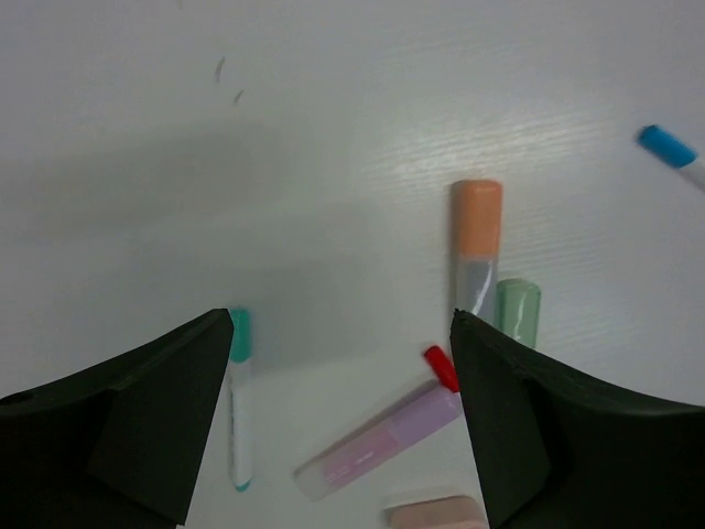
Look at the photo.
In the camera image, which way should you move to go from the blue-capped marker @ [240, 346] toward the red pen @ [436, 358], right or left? right
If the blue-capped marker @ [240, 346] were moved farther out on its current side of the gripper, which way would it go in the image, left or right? left
